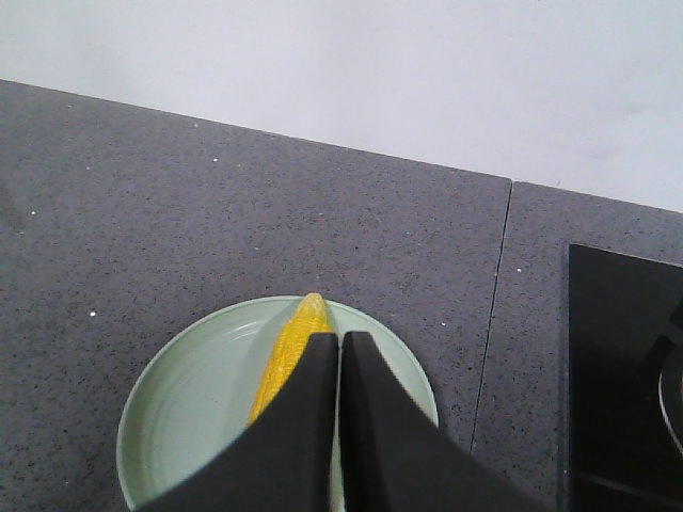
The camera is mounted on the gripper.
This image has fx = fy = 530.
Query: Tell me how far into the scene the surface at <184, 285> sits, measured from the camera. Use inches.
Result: 17.9 inches
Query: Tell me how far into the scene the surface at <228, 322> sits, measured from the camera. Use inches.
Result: 15.6 inches
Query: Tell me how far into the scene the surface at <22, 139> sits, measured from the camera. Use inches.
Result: 25.2 inches
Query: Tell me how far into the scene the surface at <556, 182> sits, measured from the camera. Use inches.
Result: 23.0 inches
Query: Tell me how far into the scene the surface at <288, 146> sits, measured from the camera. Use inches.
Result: 25.3 inches
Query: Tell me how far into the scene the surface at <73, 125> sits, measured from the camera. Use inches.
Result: 26.3 inches
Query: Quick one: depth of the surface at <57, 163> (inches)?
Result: 23.6 inches
